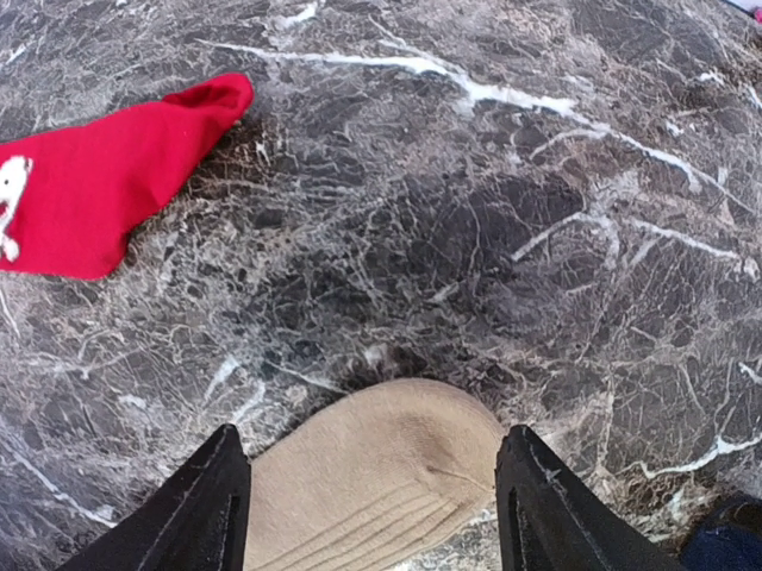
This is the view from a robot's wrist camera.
- If I drag the red sock at x=77, y=184 straight toward the tan sock at x=387, y=470, which way does it move in the image, right or left? Format: JSON
- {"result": "right"}
- If the camera photo were rotated 180 degrees, which side of the red sock at x=77, y=184 would the tan sock at x=387, y=470 appear on: right or left? Format: JSON
- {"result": "left"}
